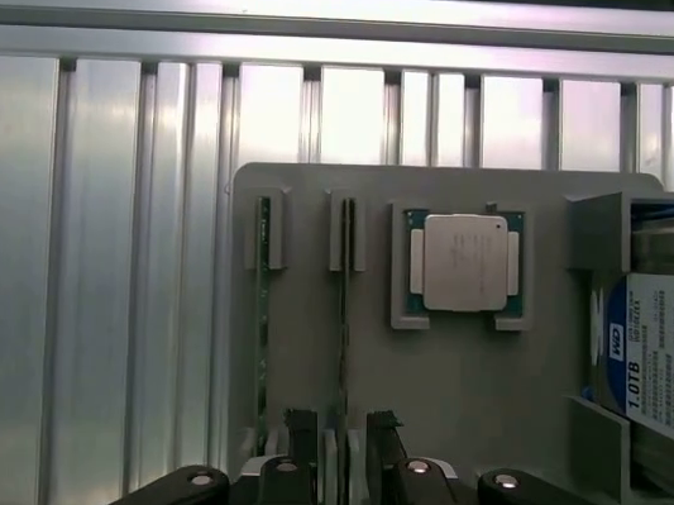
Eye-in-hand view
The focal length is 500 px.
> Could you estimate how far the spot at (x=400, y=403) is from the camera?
23.4 centimetres
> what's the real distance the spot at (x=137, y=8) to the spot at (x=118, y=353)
16.8 centimetres
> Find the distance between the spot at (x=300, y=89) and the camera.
24.2 centimetres
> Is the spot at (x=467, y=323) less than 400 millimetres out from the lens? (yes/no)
yes
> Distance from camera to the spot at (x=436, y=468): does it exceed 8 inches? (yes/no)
no
